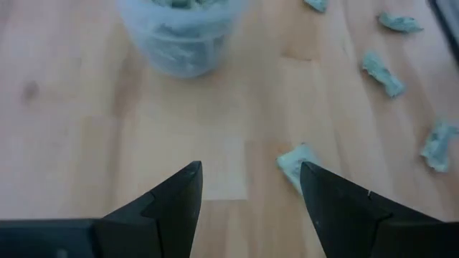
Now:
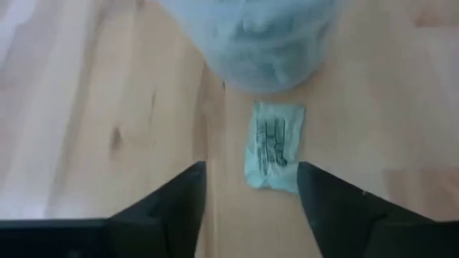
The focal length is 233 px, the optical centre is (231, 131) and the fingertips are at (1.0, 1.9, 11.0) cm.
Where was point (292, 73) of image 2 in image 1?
[196, 66]
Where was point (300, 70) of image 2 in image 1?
[202, 65]
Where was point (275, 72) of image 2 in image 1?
[184, 63]
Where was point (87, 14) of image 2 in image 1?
out of view
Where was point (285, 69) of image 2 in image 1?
[192, 62]
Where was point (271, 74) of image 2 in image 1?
[182, 63]
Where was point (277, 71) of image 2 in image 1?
[187, 62]
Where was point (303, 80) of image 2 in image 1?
[203, 73]
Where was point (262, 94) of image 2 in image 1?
[173, 77]
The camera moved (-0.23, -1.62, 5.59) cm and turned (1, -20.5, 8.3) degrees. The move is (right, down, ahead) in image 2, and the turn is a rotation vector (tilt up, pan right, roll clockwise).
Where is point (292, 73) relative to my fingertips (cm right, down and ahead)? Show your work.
Match in image 1: (196, 66)
Lens distortion: small
Corrected for the turn = (196, 66) rotated by (-1, 20.5, -8.3) degrees = (271, 70)
Shift in x = 271 - 292 = -21 px
Pixels from centre = 271 - 231 = 40 px
Depth = (focal length * move right - pixels from centre * move ahead) / shift = (233 * (-0.23) - 40 * 5.59) / (-21) = (-53.59 - 223.6) / (-21) = -277.19 / (-21) = 13.2 cm
Right of the camera = (x - centre x) * depth / focal length = (292 - 231) * 13.2 / 233 = 3.5 cm
Down from the camera = (y - centre y) * depth / focal length = (73 - 131) * 13.2 / 233 = -3.3 cm
Offset = (right, down, depth) - fingertips = (3.5, -3.3, 13.2) - (1.0, 1.9, 11.0) = (2.5, -5.2, 2.2) cm
Between the fingers? no
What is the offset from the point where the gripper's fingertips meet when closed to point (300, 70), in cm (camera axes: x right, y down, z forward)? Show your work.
Match in image 1: (202, 65)
Lens distortion: small
Corrected for the turn = (202, 65) rotated by (-1, 20.5, -8.3) degrees = (277, 67)
Shift in x = 277 - 300 = -23 px
Pixels from centre = 277 - 231 = 46 px
Depth = (focal length * move right - pixels from centre * move ahead) / shift = (233 * (-0.23) - 46 * 5.59) / (-23) = (-53.59 - 257.14) / (-23) = -310.73 / (-23) = 13.5 cm
Right of the camera = (x - centre x) * depth / focal length = (300 - 231) * 13.5 / 233 = 4.0 cm
Down from the camera = (y - centre y) * depth / focal length = (70 - 131) * 13.5 / 233 = -3.5 cm
Offset = (right, down, depth) - fingertips = (4.0, -3.5, 13.5) - (1.0, 1.9, 11.0) = (3.0, -5.4, 2.5) cm
Between the fingers? no
